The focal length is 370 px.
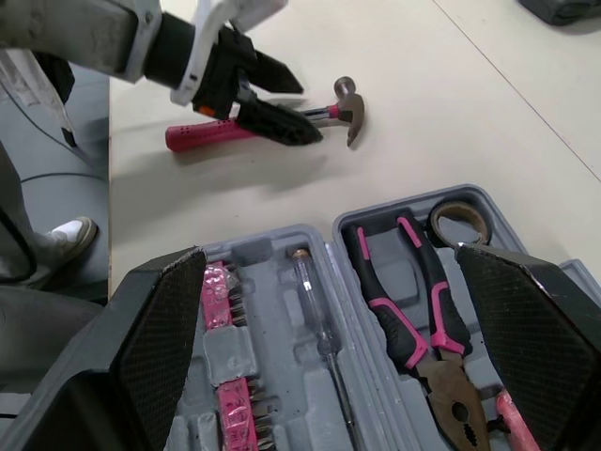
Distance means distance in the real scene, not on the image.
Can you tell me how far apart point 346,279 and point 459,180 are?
0.14 metres

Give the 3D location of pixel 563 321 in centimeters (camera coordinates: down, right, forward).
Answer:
(1.6, 4.6, 6.3)

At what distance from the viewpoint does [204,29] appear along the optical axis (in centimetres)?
24.3

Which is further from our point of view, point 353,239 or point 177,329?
point 353,239

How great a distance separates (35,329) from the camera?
353mm

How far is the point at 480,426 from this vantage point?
192 mm

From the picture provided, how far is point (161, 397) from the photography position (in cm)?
7.1

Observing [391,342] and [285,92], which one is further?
[285,92]

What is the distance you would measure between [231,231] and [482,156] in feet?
0.73

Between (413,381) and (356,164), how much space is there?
178mm

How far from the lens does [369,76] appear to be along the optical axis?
377mm

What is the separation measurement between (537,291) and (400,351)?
158mm

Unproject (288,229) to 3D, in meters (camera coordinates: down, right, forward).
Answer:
(0.001, -0.008, 0.257)

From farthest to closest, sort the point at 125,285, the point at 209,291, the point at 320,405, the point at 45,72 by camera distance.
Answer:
the point at 45,72
the point at 209,291
the point at 320,405
the point at 125,285

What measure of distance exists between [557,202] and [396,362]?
192mm

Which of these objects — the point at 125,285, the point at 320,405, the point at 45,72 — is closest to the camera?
the point at 125,285

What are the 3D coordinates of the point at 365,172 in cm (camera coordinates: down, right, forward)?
(-4.7, 5.5, 31.0)

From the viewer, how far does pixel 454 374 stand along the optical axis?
0.21 m

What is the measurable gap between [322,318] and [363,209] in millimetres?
84

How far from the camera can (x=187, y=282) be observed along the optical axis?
0.293 feet

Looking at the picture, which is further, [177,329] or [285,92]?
[285,92]

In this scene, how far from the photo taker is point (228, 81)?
272 mm

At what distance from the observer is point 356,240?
0.837ft
